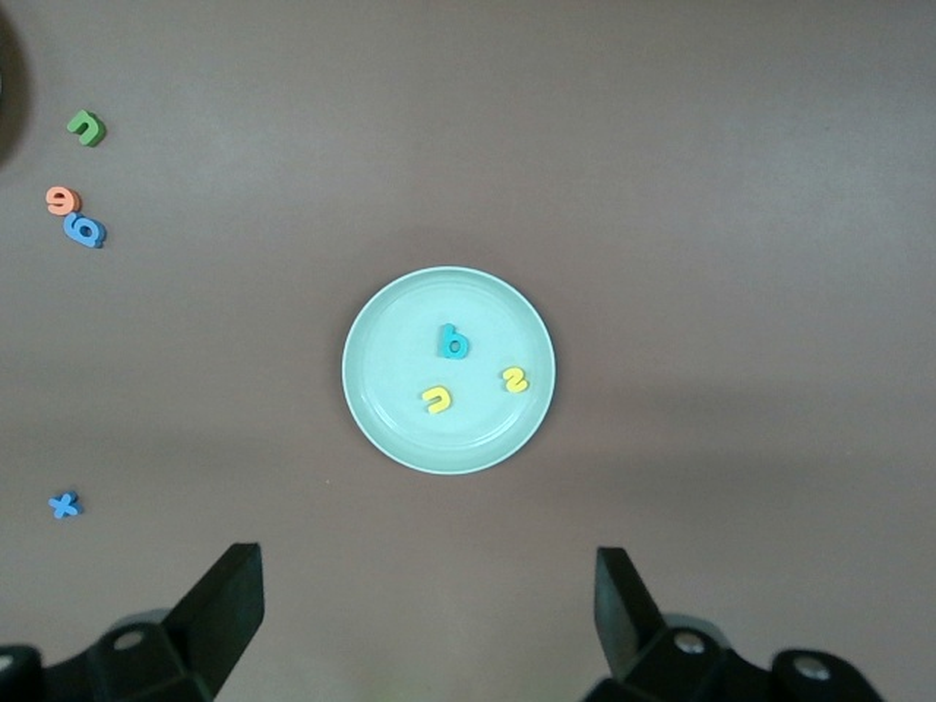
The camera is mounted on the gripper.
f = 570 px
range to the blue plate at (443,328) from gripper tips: 15.2 inches
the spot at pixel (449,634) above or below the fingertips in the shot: below
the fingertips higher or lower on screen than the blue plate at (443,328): lower
